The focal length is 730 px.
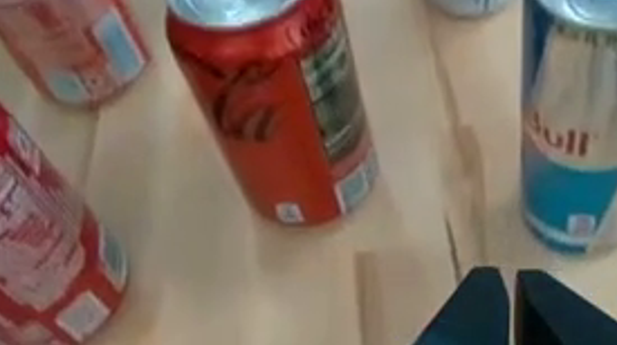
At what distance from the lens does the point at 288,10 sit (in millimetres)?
255

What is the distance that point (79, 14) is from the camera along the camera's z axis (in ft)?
1.266

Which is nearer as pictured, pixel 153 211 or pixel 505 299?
pixel 505 299

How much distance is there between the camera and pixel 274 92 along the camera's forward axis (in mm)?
270

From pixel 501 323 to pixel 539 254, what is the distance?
24.0 centimetres

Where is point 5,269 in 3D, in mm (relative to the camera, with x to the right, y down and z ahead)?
(-104, 35, 281)

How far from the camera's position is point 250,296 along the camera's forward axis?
33.1 cm

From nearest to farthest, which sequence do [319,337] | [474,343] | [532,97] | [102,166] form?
[474,343] → [532,97] → [319,337] → [102,166]

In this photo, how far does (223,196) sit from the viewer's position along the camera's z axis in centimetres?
36.9

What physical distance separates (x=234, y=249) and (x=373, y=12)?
6.62 inches

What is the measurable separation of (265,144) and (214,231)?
0.080 metres

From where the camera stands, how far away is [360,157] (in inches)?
12.68

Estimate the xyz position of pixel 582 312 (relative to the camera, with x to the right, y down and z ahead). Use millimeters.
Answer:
(33, 17, 83)

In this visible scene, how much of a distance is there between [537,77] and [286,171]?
11.5cm

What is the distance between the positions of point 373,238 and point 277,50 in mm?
111

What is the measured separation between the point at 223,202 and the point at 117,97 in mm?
105

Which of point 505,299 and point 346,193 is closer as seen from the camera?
point 505,299

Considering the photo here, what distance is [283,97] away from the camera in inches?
10.74

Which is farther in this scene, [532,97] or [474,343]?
[532,97]

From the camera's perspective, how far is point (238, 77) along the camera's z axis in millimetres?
264

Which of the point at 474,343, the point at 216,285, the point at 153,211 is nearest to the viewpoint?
the point at 474,343

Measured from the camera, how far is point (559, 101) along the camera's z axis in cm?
23.3

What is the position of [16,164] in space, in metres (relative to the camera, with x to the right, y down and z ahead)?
(-0.097, -0.002, 0.273)
